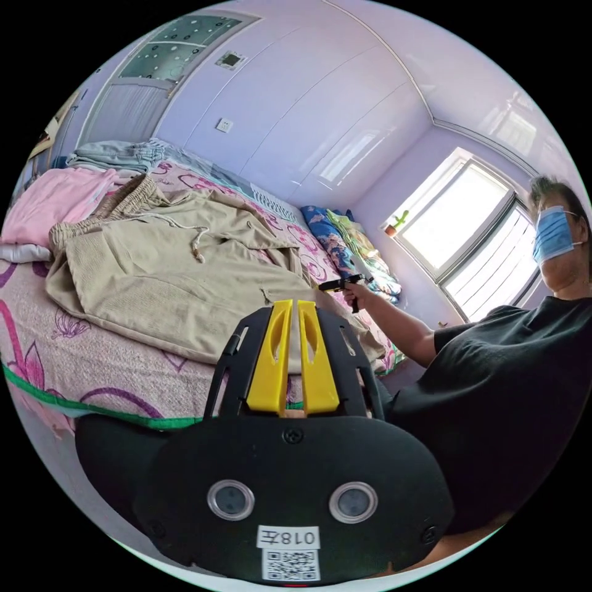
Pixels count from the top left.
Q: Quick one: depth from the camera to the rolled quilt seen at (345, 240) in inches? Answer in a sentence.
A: Along the camera's viewing axis, the rolled quilt seen at (345, 240) is 48.1 inches out.
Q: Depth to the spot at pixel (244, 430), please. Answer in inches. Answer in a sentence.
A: The spot at pixel (244, 430) lies at roughly 1.8 inches from the camera.
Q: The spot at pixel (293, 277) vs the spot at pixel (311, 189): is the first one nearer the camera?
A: Yes
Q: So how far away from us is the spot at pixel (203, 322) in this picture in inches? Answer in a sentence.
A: The distance from the camera to the spot at pixel (203, 322) is 10.0 inches.
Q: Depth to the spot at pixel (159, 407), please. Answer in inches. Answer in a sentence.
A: Looking through the camera, the spot at pixel (159, 407) is about 5.8 inches away.
